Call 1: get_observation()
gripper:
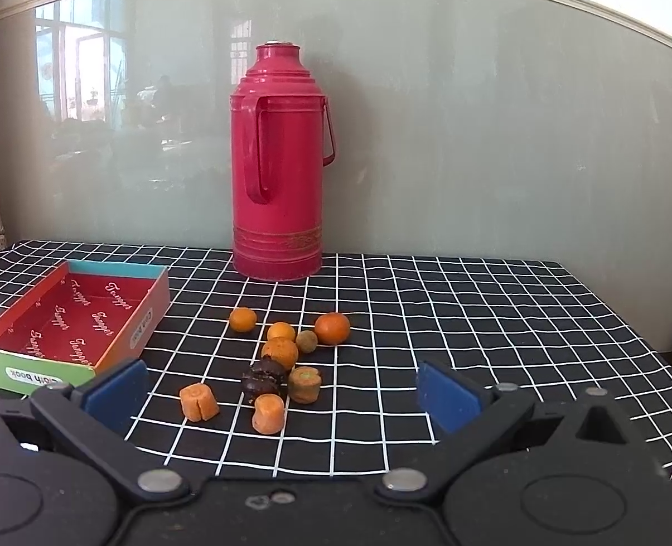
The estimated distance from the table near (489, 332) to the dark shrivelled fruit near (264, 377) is 31.4 cm.
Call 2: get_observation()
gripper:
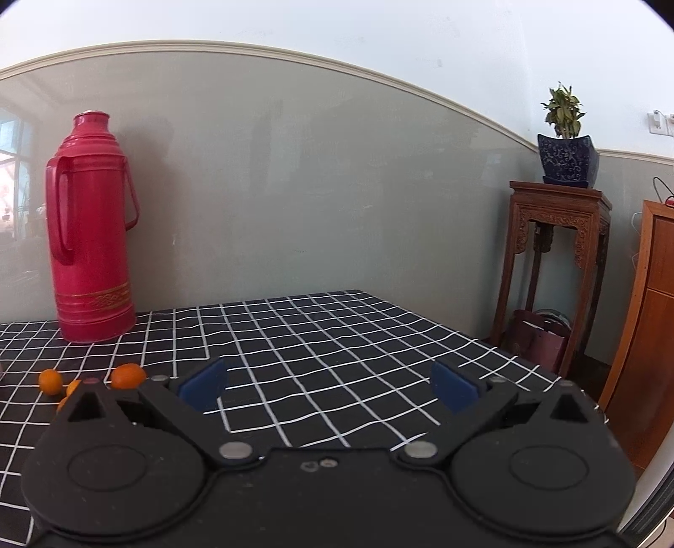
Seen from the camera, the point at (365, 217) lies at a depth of 71.8 cm.
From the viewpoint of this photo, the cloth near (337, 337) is 46.7 cm away.
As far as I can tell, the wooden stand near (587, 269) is 62.7 cm from the camera.
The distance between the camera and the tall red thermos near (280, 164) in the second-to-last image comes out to 56.5 cm.
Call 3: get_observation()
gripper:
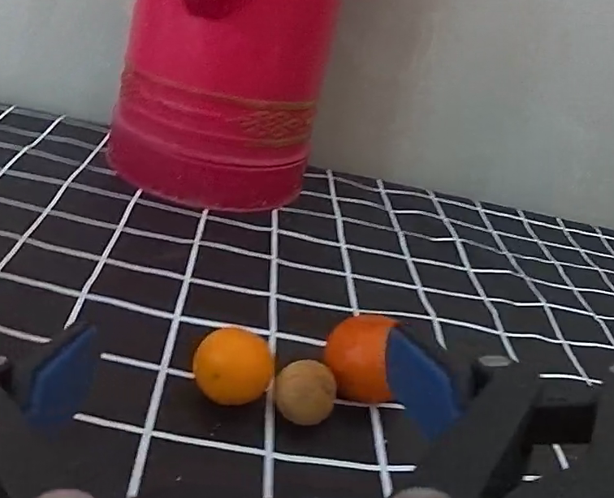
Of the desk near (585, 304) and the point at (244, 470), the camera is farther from the desk near (585, 304).
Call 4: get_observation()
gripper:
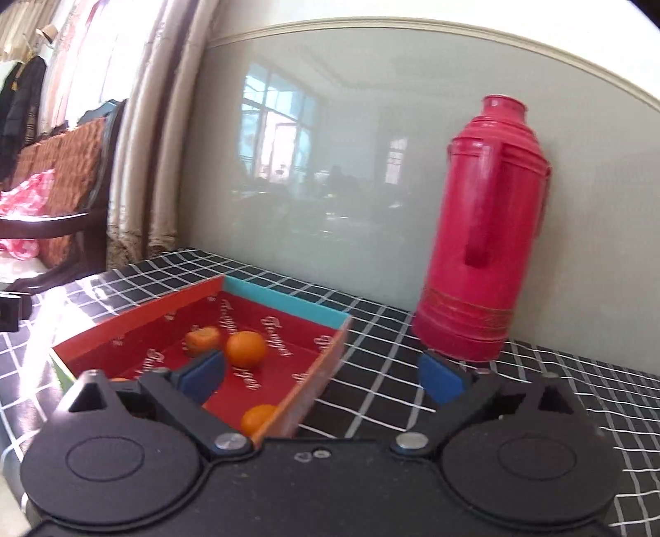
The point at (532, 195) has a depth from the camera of 30.0 cm.
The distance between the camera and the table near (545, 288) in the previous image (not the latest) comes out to 40.9 cm.
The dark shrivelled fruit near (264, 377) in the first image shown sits 37.3 cm from the camera.
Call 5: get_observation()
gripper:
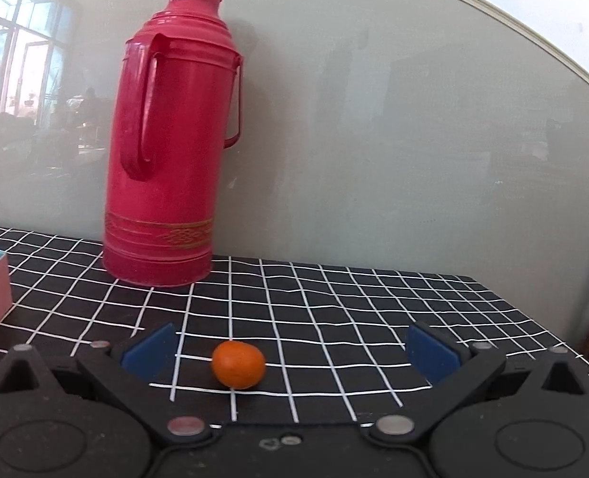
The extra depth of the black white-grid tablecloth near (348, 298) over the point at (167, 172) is 9.7 cm.
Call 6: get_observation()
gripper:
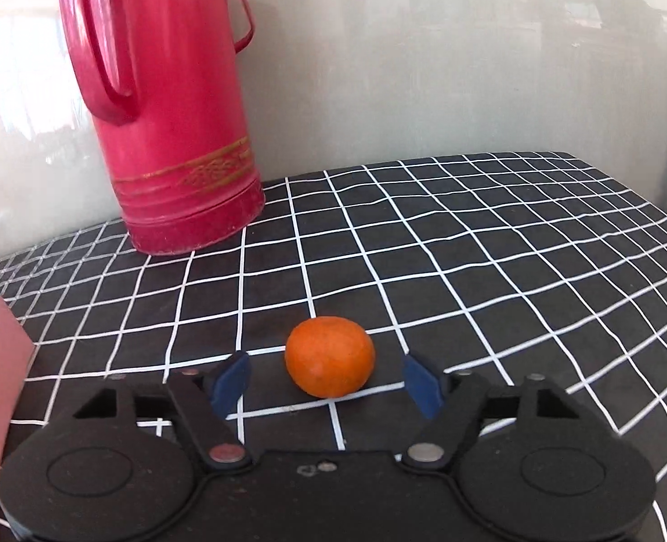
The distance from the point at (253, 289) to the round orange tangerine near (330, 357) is 10.6 cm.
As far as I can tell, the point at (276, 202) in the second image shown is 61.6 cm from the camera.
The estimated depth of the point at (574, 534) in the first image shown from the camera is 4.2 cm.
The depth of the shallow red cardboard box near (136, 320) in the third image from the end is 24.1 cm.
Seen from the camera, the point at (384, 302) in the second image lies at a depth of 63.6 cm.
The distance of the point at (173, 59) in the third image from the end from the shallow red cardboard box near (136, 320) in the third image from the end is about 62.4 cm.
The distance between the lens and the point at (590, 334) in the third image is 36.6 cm.
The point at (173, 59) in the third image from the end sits 50.2 cm from the camera.
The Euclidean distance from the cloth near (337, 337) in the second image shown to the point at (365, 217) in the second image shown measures 35.3 cm.
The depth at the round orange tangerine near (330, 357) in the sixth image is 13.8 cm.
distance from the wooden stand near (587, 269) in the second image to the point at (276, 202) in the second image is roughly 80.9 cm
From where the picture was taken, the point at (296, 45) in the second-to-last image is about 47.4 cm away.
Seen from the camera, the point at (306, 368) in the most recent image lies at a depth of 13.9 cm.
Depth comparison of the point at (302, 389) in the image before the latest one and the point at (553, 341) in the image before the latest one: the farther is the point at (553, 341) in the image before the latest one.
